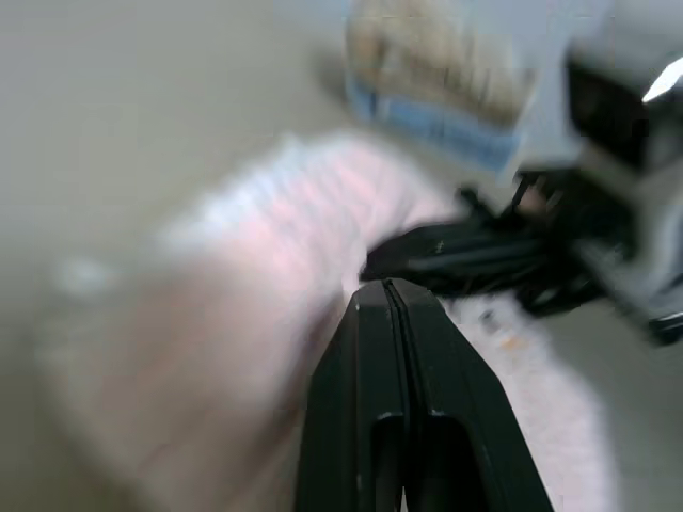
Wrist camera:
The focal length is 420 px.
Question: Give me the depth of the point at column 678, row 328. I need it in millimeters. Return JSON.
Answer: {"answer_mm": 127}

Question: Of the point at column 591, row 150 and the point at column 400, row 118, which sits deeper in the scene? Return JSON.
Answer: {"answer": "point at column 400, row 118"}

Question: Let me check the distance from the point at column 415, row 107 to the point at column 492, row 66. I need it in millimeters. Return JSON.
Answer: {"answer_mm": 68}

Question: Of the point at column 415, row 107 and the point at column 382, row 264, which has the smaller depth? Return JSON.
Answer: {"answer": "point at column 382, row 264"}

Question: Taking depth into account, what's the distance between the point at column 591, row 150 and the point at column 537, row 251? I need it in millimeters. Return JSON.
Answer: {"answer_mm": 41}

